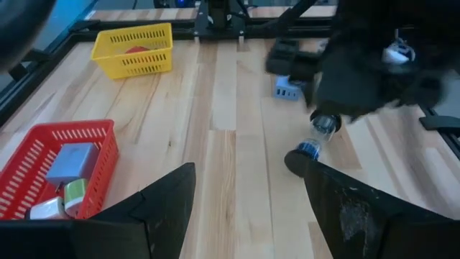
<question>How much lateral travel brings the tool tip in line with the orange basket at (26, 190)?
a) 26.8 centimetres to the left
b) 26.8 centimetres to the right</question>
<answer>a</answer>
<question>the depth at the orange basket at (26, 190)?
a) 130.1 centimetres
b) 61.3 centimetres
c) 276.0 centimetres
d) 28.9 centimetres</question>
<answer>d</answer>
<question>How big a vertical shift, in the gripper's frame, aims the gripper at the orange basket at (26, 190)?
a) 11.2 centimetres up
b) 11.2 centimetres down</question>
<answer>b</answer>
